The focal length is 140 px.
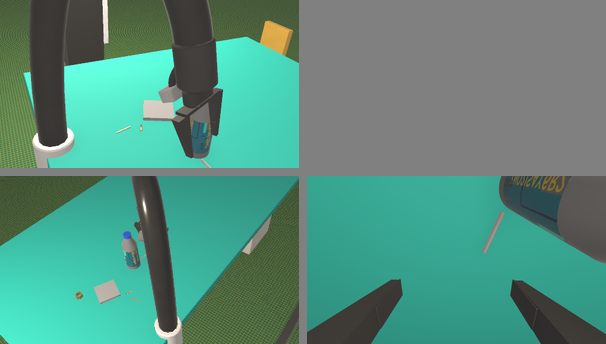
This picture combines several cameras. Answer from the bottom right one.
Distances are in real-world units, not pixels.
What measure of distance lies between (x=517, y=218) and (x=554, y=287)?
147 mm

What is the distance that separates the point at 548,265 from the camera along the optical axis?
216 millimetres

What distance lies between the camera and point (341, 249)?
0.18 m

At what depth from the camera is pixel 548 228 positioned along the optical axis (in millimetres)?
90

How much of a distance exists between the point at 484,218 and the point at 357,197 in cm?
14.2

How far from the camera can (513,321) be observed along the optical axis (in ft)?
0.93

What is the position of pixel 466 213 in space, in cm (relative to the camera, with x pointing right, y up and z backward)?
(1.2, 5.5, -16.9)

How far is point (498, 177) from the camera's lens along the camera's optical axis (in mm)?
152

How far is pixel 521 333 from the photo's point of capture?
30.7 cm

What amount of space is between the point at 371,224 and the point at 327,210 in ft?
0.15

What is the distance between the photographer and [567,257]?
21.0 centimetres

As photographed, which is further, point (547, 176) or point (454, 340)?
point (454, 340)

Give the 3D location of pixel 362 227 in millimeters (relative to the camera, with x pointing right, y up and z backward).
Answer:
(-113, 39, -172)

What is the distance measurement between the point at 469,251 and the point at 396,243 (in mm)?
96

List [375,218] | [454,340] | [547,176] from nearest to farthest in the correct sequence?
[547,176], [375,218], [454,340]

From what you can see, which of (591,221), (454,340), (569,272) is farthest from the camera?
(454,340)

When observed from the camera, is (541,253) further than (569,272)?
No

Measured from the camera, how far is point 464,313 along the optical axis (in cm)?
26.2

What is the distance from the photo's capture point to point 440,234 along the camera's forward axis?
0.18 metres

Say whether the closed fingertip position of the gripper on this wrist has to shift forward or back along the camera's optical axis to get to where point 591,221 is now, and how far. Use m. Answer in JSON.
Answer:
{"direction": "back", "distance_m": 0.040}

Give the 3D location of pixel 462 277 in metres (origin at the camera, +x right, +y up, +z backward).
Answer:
(0.009, -0.027, -0.219)

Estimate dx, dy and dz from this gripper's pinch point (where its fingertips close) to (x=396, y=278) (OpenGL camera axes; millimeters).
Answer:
(-90, -9, -116)

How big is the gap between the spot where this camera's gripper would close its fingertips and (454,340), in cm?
26.0

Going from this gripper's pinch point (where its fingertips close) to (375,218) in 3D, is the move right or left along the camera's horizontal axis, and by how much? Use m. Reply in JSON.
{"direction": "left", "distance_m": 0.094}

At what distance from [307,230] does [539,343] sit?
0.47m

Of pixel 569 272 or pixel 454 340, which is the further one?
pixel 454 340

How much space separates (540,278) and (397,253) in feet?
0.72
